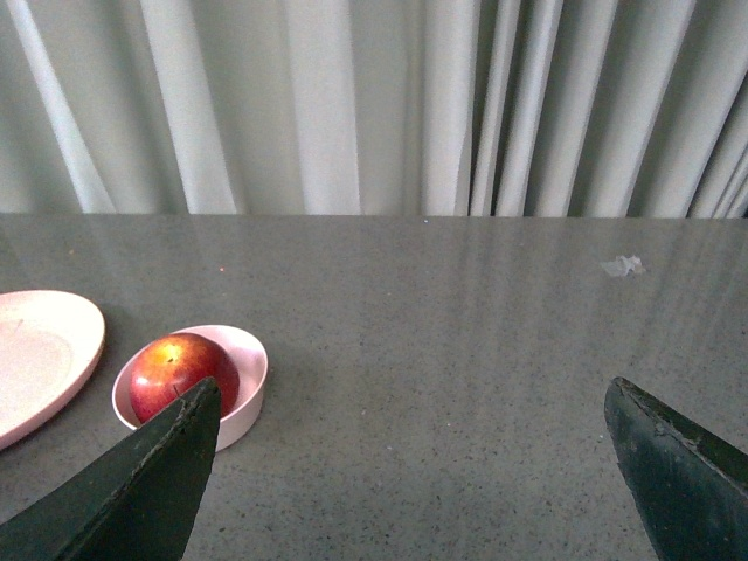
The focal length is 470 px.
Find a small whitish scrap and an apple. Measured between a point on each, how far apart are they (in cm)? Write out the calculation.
Small whitish scrap: at (624, 265), depth ~ 59.6 cm
Apple: at (178, 359), depth ~ 33.7 cm
Offset in the image plane ~ 47.1 cm
Depth offset = 59.6 - 33.7 = 25.9 cm
Straight-line distance = sqrt(offset in the image plane**2 + depth offset**2) = sqrt(47.1**2 + 25.9**2) = 53.8 cm
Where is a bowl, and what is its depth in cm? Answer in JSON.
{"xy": [248, 353], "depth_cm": 40.9}
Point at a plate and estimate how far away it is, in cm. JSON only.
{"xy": [50, 327], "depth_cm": 48.1}
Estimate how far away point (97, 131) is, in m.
0.648
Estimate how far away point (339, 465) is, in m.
0.351
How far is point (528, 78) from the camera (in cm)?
58.1
